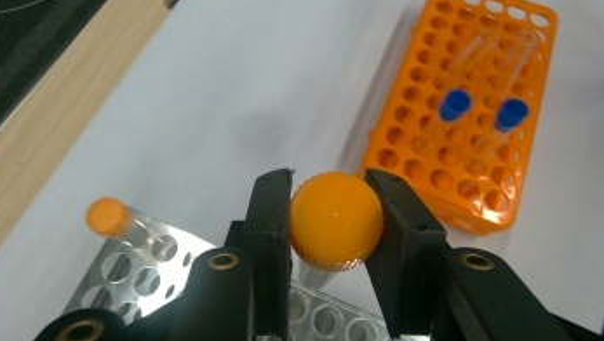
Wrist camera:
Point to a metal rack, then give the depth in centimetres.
(x=324, y=324), 23.6 cm
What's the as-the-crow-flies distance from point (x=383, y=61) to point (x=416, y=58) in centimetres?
5.2 cm.
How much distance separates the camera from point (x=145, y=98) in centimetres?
37.9 cm.
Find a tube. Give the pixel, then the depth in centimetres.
(x=336, y=221), 8.5 cm
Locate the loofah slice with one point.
No loofah slice in this image.
